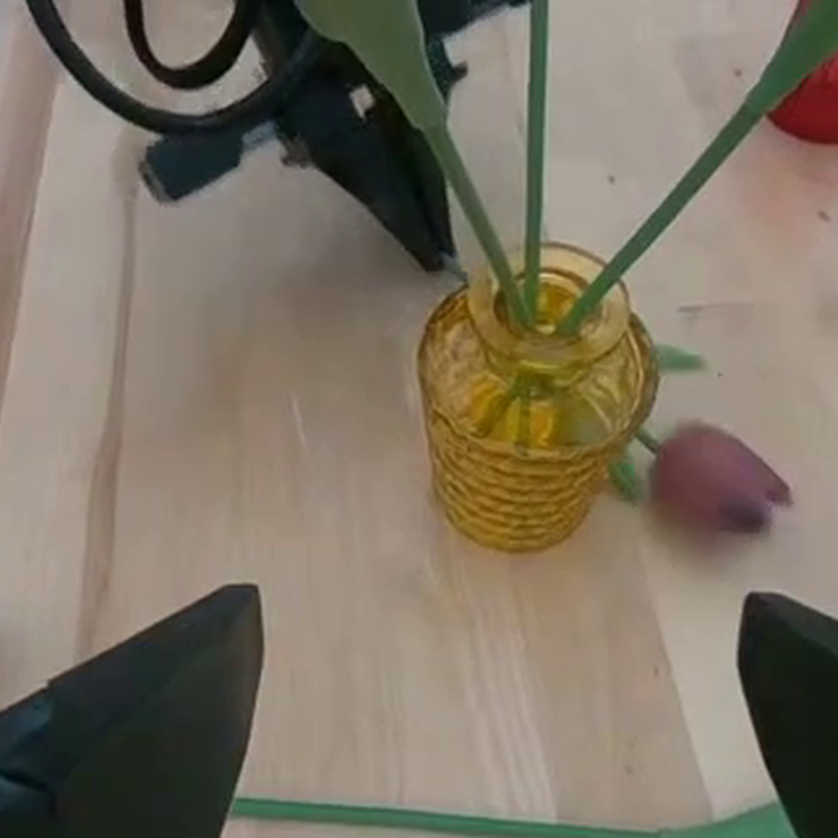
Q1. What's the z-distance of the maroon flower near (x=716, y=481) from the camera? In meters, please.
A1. 0.30 meters, roughly.

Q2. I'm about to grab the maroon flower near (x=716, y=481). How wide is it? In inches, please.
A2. Probably around 2 inches.

